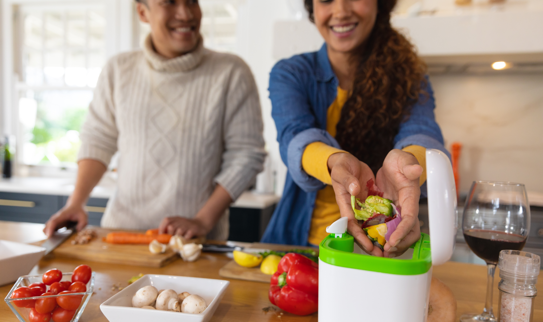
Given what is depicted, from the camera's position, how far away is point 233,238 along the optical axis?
2451 millimetres

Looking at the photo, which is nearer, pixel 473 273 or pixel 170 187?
pixel 473 273

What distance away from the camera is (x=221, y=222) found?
5.11 ft

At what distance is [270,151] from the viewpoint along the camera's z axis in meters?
2.93

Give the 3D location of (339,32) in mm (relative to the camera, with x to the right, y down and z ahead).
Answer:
(185, -350, 1053)

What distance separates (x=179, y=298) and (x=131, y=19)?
3103mm

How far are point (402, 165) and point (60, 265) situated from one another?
0.90 meters

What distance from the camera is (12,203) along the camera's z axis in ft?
8.86

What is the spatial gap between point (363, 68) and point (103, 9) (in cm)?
297

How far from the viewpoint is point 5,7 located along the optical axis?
11.1ft

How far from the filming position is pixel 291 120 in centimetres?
107

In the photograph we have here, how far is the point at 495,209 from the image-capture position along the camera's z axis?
673 millimetres

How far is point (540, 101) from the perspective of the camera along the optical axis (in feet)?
8.07

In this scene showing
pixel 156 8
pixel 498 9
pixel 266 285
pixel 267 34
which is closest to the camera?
pixel 266 285

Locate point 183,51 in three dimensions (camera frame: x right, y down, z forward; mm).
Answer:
(-336, -419, 1481)

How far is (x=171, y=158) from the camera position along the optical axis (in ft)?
4.78

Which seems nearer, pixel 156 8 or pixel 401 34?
pixel 401 34

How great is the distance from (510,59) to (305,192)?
174 cm

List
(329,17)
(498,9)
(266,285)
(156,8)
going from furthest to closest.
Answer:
(498,9) > (156,8) > (329,17) > (266,285)

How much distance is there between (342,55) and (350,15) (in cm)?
16

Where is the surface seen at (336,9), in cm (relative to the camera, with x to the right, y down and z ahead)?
(17, -40, 102)

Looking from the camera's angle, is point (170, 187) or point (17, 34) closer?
point (170, 187)

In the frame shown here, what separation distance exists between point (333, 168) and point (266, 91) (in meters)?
2.44
